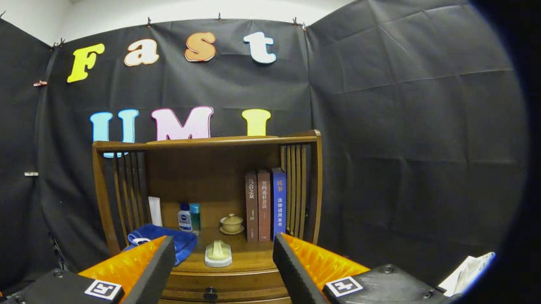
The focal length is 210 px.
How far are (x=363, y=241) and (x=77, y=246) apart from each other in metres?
1.768

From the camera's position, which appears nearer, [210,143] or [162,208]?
[210,143]

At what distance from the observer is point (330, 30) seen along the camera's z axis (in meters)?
1.186

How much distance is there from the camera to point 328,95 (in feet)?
3.971

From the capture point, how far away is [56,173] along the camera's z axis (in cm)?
81.1

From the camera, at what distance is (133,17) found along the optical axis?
3.416 feet

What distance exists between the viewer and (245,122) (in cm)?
117.8

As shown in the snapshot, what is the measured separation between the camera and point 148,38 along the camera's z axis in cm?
105.5

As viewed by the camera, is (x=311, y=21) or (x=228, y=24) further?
(x=311, y=21)

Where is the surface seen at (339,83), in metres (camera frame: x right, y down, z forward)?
(0.418, -0.446, 1.143)

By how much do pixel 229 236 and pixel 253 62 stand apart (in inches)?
44.46

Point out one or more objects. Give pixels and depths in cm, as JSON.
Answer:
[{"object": "small dark knob", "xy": [210, 293], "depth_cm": 41.0}, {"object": "blue cloth", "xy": [184, 246], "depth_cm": 52.8}, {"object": "small lidded pot", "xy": [232, 224], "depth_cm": 70.5}]

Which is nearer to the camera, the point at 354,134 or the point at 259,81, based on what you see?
the point at 354,134

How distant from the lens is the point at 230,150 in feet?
2.618

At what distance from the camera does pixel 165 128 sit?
105.3 cm

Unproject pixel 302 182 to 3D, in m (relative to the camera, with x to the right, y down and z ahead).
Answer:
(0.096, 0.100, 0.604)

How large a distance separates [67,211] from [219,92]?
134.2 centimetres

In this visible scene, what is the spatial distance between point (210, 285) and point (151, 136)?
0.936 m
